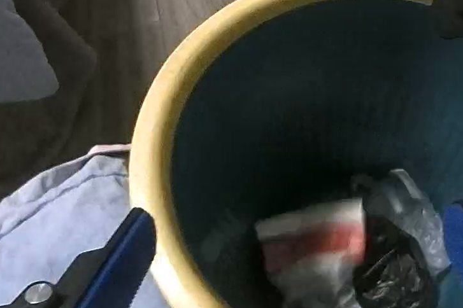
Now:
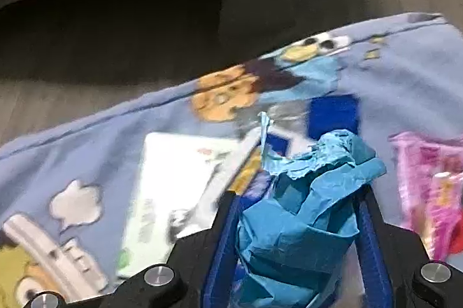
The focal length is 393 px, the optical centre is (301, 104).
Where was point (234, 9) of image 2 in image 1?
out of view
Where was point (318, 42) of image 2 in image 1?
out of view
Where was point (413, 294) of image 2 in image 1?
on the gripper
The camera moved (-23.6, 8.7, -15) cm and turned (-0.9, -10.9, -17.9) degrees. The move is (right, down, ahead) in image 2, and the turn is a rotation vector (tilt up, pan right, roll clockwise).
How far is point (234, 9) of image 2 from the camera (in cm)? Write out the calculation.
In image 1: out of view, so can't triangulate
Estimated depth ~ 62.9 cm
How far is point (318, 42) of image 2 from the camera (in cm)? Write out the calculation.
In image 1: out of view, so can't triangulate
Estimated depth ~ 34.9 cm
